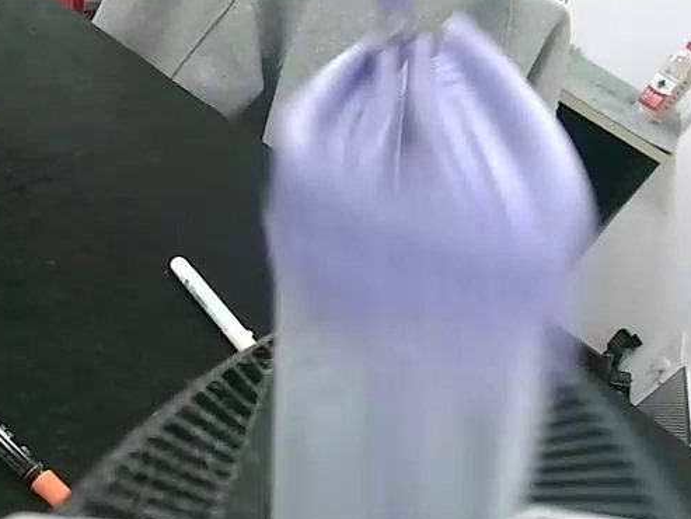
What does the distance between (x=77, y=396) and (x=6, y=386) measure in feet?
0.109

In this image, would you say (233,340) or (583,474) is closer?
(583,474)

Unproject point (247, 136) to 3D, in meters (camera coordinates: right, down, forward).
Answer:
(-0.091, -0.113, 0.584)

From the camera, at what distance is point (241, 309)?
16.70 inches

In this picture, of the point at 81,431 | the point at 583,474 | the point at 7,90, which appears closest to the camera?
the point at 583,474

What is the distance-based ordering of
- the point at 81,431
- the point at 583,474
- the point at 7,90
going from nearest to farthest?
the point at 583,474 → the point at 81,431 → the point at 7,90

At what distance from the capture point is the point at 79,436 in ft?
1.042

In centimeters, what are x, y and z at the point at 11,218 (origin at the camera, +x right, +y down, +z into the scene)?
(-20.8, -2.6, 40.1)

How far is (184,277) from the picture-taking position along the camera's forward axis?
1.367 ft

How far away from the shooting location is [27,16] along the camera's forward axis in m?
0.584

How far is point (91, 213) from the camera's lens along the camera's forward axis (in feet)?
1.417

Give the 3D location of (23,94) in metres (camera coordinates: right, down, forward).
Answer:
(-0.251, -0.128, 0.496)

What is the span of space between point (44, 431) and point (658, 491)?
298 millimetres

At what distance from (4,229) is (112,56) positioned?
263 mm

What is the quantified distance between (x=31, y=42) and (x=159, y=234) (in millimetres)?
250

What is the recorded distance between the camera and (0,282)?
36.4cm

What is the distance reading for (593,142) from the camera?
1639 millimetres

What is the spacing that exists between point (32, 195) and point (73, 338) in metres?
0.122

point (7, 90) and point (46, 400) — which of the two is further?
point (7, 90)

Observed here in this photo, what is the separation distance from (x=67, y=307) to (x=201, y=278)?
0.084 m

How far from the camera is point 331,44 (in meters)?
0.666

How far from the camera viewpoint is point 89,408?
0.330 metres

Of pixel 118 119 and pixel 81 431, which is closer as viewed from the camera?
pixel 81 431
